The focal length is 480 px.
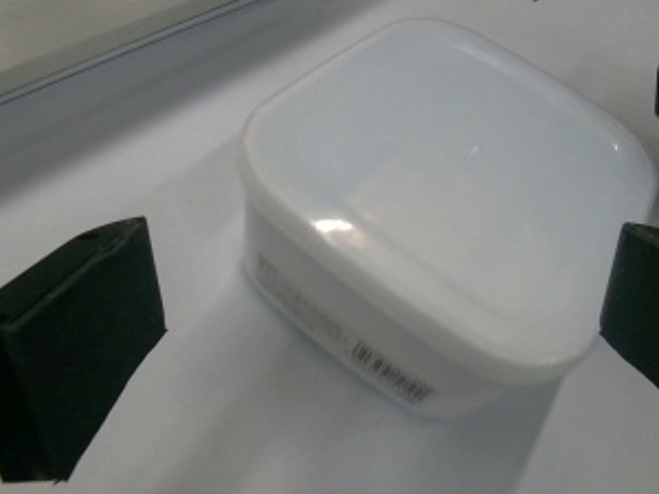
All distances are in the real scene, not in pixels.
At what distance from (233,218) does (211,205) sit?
0.035 feet

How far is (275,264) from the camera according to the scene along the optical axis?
0.487 ft

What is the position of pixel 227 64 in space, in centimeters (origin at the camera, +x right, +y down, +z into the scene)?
(-5.2, -9.3, 24.5)

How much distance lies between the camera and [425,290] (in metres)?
0.117

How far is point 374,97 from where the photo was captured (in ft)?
0.494

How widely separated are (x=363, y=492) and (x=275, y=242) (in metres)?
0.081

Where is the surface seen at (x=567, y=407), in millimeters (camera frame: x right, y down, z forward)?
(90, 61, 175)

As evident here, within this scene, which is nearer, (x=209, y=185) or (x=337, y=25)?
(x=209, y=185)

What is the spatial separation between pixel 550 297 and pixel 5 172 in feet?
0.643

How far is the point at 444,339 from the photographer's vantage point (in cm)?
11.6

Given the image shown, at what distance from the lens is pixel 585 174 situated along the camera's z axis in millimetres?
153

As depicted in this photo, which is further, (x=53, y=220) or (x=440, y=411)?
(x=53, y=220)

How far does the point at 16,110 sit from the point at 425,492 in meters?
0.216

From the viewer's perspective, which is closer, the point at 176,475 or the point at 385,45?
the point at 176,475

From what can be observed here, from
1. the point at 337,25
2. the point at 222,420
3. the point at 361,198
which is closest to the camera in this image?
the point at 361,198

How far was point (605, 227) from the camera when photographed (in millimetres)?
142

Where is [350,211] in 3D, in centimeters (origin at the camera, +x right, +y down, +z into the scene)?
(0.6, -0.9, 12.5)

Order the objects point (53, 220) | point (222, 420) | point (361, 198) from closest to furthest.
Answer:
point (361, 198) < point (222, 420) < point (53, 220)

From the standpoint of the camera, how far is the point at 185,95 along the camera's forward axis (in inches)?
8.93

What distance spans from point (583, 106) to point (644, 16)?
30.2 centimetres

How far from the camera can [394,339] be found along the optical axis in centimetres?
13.1

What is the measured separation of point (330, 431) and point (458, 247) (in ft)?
0.242

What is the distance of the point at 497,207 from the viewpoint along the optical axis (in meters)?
0.138
